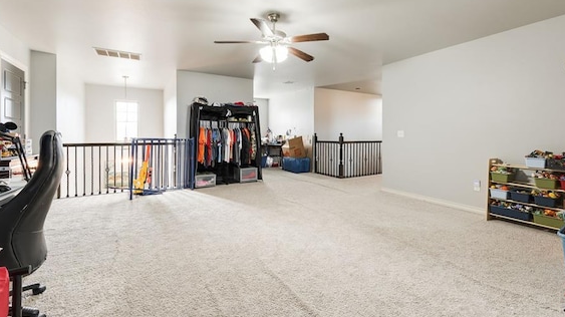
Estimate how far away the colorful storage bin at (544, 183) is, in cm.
317.4
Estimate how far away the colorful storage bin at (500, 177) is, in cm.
357.2
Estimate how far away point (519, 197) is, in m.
3.385
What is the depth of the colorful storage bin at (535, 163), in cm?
322.3
